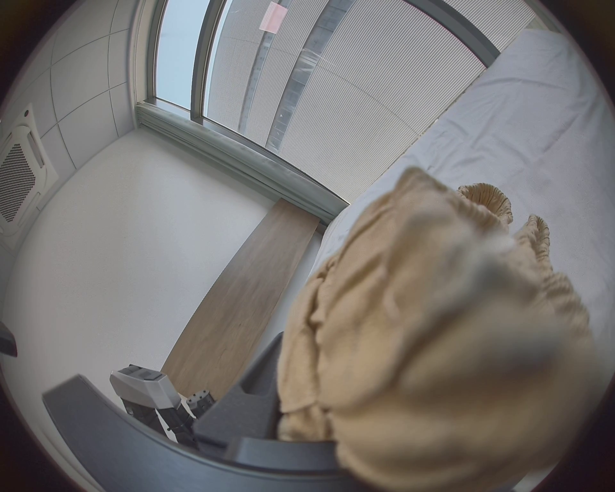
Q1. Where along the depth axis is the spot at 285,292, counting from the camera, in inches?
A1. 41.2

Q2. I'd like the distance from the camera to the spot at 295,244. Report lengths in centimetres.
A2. 120.9

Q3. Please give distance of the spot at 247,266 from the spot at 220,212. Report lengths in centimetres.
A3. 50.6

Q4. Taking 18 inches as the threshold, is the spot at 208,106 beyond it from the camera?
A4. Yes.

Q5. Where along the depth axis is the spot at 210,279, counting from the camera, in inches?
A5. 37.1

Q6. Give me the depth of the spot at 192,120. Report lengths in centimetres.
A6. 110.6

